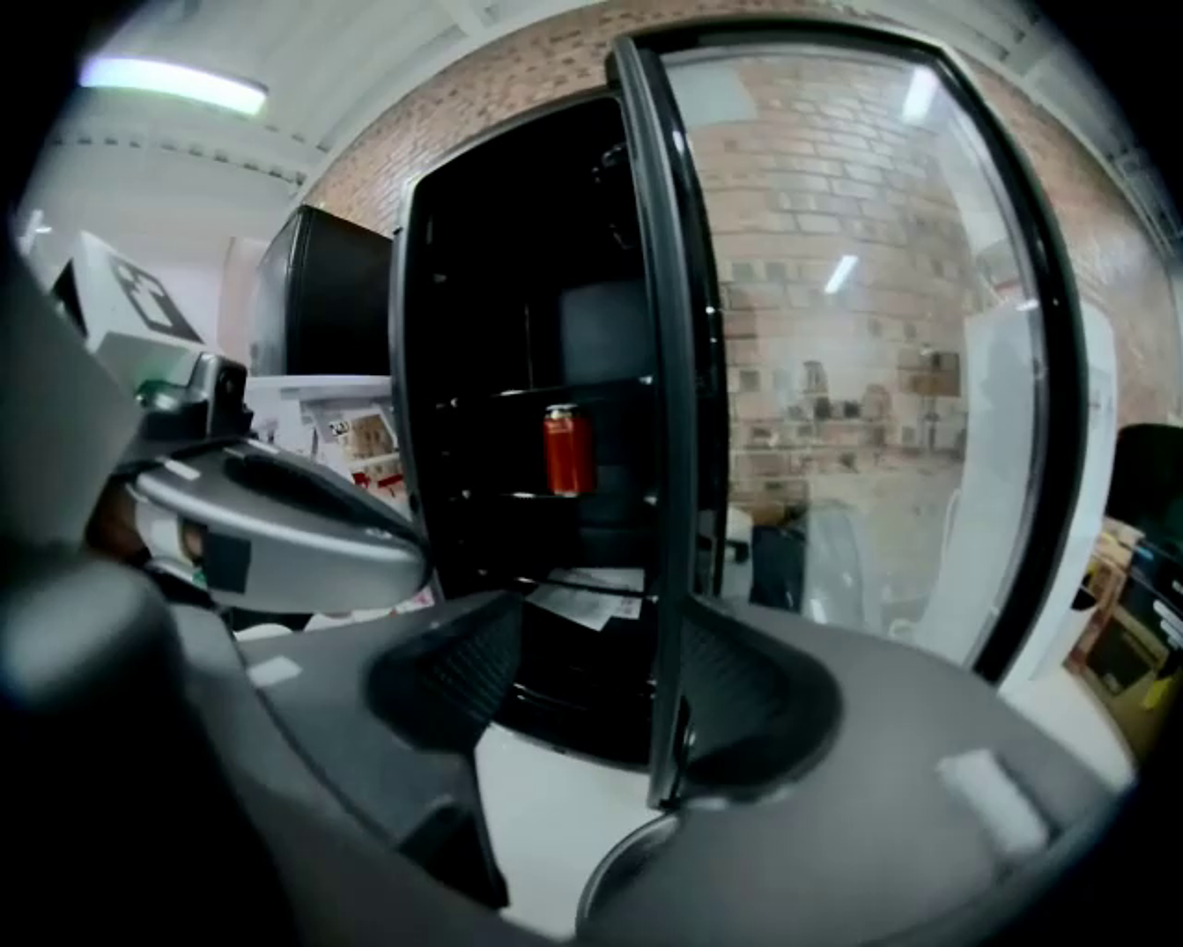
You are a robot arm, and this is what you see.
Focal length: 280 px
1. Measure longest side of the can near <566, 452>. A rough figure will do. Reply in plain English.
It comes to about 11 cm.
2. I'd like to know the width of the can near <566, 452>. A rough figure will do. Reply in plain English.
It measures about 6 cm.
3. What is the distance between the camera and the can near <566, 452>? A rough figure will do. Reply in plain English.
About 34 cm.
